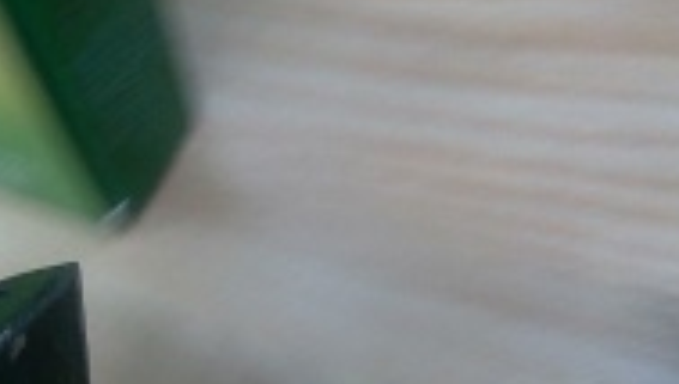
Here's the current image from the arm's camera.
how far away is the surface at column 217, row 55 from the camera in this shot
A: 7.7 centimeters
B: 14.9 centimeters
B
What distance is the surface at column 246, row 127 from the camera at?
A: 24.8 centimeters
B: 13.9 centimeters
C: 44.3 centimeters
B
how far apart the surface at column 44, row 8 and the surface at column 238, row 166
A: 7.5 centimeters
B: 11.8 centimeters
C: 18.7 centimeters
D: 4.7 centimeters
D
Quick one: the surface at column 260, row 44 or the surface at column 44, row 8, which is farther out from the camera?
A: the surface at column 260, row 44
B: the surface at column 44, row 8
A
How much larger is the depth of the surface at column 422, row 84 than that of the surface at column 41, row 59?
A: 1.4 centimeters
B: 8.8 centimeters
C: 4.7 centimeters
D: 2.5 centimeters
C
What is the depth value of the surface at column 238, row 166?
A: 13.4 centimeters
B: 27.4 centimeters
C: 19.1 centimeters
A
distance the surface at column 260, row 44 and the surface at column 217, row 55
0.8 centimeters.
